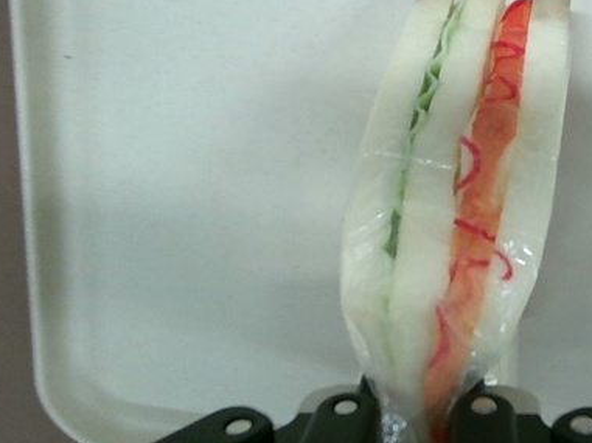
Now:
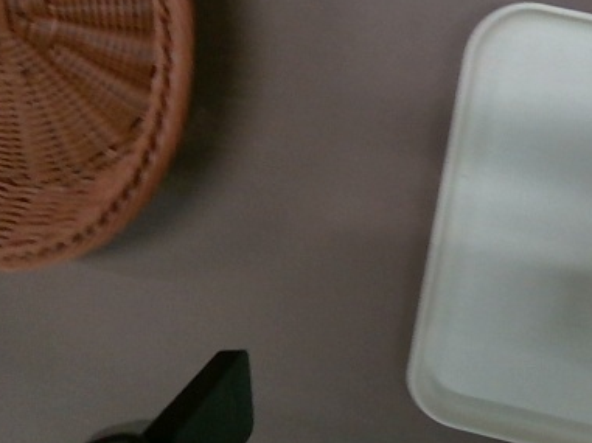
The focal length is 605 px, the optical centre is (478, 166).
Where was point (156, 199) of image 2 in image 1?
out of view
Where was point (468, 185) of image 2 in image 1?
[78, 72]
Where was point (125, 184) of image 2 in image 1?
out of view
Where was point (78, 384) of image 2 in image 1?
out of view
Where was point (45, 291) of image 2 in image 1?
out of view
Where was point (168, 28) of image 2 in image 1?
out of view
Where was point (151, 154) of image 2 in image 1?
out of view
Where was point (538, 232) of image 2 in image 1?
[204, 143]
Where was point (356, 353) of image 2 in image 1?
out of view
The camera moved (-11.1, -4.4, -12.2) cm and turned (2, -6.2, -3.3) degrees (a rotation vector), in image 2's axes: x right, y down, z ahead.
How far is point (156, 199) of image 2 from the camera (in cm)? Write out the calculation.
In image 1: out of view, so can't triangulate
Estimated depth ≈ 38.3 cm
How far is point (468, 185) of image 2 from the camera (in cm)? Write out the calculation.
In image 1: (78, 72)
Lens distortion: small
Without the rotation = (78, 72) rotated by (-2, 6.2, 3.3) degrees = (173, 79)
Disparity in x = 173 - 468 = -295 px
Pixels from centre = 173 - 478 = -305 px
Depth = (focal length · move right - pixels from centre · move ahead) / disparity = (605 · (-11.1) - (-305) · (-12.2)) / (-295) = (-6715.5 - 3721) / (-295) = -10436.5 / (-295) = 35.4 cm
